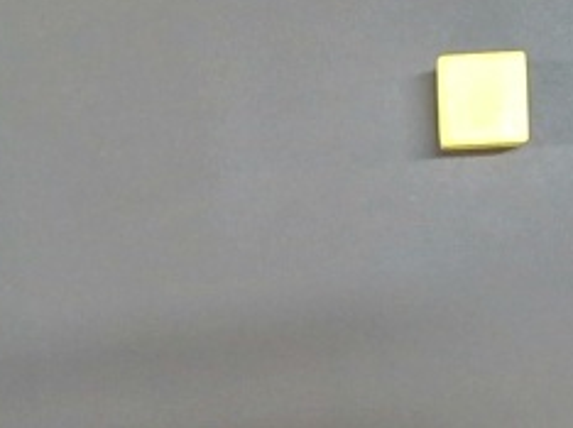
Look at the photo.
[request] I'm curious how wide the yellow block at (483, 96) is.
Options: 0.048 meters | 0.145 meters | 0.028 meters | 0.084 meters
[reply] 0.048 meters
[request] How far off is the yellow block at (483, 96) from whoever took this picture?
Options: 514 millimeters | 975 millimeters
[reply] 514 millimeters
